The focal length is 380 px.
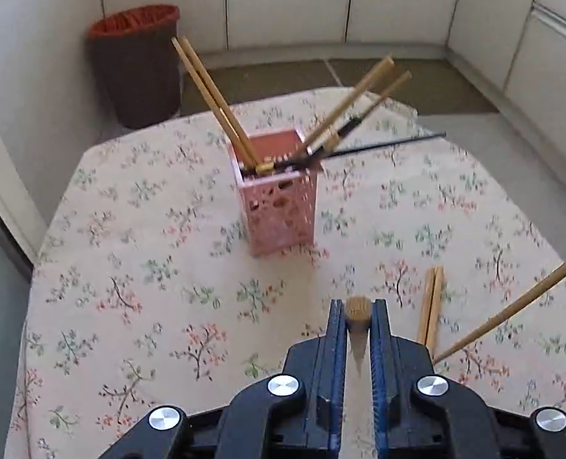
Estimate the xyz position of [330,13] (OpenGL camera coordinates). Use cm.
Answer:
(12.9, 70.7, -110.3)

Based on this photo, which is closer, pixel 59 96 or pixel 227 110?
pixel 227 110

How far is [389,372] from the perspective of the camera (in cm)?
8.0

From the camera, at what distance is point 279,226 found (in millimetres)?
376

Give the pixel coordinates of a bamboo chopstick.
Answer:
(358, 310)

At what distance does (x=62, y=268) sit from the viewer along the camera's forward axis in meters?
0.391

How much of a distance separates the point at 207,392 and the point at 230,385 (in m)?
0.022

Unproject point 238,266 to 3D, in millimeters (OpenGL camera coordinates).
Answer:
(-46, -37, -388)

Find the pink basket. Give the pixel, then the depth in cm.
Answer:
(279, 211), 36.1 cm

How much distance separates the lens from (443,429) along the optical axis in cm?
6.2

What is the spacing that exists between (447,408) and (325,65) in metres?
1.317

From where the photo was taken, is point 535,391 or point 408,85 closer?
point 535,391

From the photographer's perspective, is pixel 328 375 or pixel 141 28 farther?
pixel 141 28

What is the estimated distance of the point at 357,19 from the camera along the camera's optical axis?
1.131 m

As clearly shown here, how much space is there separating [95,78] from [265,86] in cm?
53.0

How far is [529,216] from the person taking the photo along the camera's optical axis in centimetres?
76.1

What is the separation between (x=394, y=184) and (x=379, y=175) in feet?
0.079

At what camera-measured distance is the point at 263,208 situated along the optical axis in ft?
1.154

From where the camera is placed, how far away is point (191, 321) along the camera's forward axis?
0.348 metres

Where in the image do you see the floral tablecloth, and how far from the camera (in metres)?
[145,273], 0.385 metres
